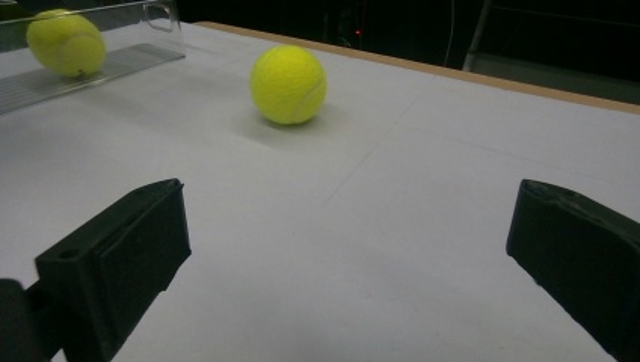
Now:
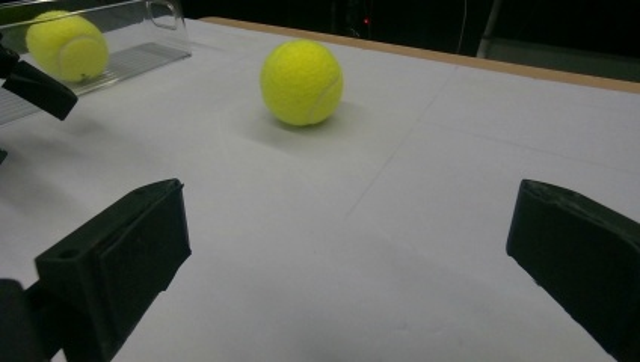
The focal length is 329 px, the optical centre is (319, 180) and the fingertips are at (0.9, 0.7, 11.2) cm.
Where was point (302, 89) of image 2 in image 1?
[288, 90]
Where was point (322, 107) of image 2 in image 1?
[306, 108]
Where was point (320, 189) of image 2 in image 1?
[301, 181]
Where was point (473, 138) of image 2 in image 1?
[445, 141]
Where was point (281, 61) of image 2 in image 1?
[269, 63]
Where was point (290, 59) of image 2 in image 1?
[278, 62]
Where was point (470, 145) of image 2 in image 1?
[442, 147]
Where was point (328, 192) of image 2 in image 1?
[308, 184]
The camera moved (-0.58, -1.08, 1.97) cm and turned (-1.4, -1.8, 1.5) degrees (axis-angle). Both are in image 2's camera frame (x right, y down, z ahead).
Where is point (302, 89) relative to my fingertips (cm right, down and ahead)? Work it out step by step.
Same point in image 1: (288, 90)
Lens distortion: small
With the camera's turn undone = (288, 90) rotated by (1.4, 1.8, -1.5) degrees = (296, 82)
Shift in y = 82 - 89 = -7 px, too small to triangulate
Estimated depth ~ 23.4 cm
Right of the camera = (x - centre x) * depth / focal length = (302 - 319) * 23.4 / 329 = -1.2 cm
Down from the camera = (y - centre y) * depth / focal length = (89 - 180) * 23.4 / 329 = -6.5 cm
From the fingertips = (right, down, depth) - fingertips = (-1.2, -6.5, 23.4) - (0.9, 0.7, 11.2) = (-2.1, -7.2, 12.2) cm
If I closed now, would that point be between the fingertips? no
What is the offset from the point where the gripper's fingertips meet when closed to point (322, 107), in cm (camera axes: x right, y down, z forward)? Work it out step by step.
Same point in image 1: (306, 108)
Lens distortion: small
With the camera's turn undone = (306, 108) rotated by (1.4, 1.8, -1.5) degrees = (314, 100)
Shift in x = 314 - 322 = -8 px, too small to triangulate
Estimated depth ~ 24.8 cm
Right of the camera = (x - centre x) * depth / focal length = (322 - 319) * 24.8 / 329 = 0.2 cm
Down from the camera = (y - centre y) * depth / focal length = (107 - 180) * 24.8 / 329 = -5.5 cm
From the fingertips = (right, down, depth) - fingertips = (0.2, -5.5, 24.8) - (0.9, 0.7, 11.2) = (-0.7, -6.2, 13.6) cm
If I closed now, would that point be between the fingertips? no
